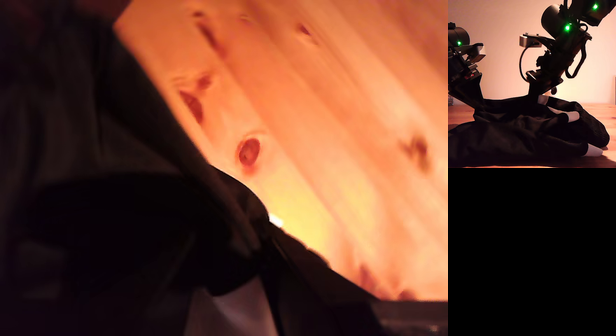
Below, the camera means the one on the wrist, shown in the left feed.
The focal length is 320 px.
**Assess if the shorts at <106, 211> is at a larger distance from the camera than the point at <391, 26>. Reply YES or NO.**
NO.

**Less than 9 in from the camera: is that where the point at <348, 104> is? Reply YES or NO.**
NO.

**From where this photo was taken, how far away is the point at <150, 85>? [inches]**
9.8 in.

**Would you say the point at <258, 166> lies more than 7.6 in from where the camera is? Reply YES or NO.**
YES.

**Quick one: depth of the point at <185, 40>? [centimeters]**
27.2 cm.

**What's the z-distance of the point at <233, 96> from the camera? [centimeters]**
25.8 cm.

